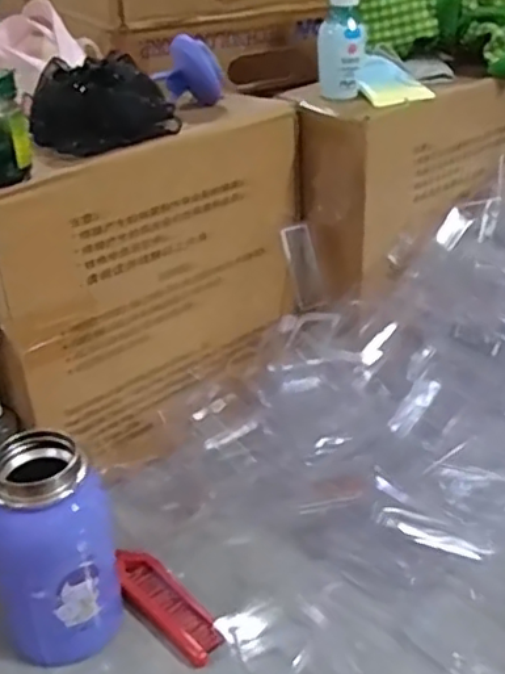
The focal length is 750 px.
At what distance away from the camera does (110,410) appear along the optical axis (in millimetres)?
610

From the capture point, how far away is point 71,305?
54.6 centimetres

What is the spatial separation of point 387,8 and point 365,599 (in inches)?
20.57

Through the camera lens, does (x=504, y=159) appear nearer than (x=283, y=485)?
No

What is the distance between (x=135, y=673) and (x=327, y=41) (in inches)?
19.59

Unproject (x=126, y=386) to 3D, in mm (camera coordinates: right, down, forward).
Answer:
(-102, 40, 611)

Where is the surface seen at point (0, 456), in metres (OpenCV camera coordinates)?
(-0.153, 0.072, 0.462)

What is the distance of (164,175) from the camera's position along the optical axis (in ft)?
1.84

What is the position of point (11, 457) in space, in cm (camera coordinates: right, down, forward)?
(-14.7, 7.3, 46.3)

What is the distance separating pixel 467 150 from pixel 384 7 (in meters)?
0.16

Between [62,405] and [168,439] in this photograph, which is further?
[168,439]

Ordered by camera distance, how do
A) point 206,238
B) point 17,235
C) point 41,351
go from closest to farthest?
point 17,235, point 41,351, point 206,238

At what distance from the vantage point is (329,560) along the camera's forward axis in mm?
541

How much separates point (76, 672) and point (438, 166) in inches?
19.76

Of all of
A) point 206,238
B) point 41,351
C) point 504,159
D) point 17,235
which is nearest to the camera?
point 17,235

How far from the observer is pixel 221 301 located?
65.4 centimetres

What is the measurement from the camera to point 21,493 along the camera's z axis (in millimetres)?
434

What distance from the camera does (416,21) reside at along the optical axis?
707 mm

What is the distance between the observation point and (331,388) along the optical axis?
1.971ft

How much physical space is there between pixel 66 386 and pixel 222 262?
0.17 meters

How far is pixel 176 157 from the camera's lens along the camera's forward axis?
56.2cm

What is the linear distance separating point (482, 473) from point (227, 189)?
29.2cm

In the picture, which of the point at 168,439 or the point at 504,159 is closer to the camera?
the point at 168,439
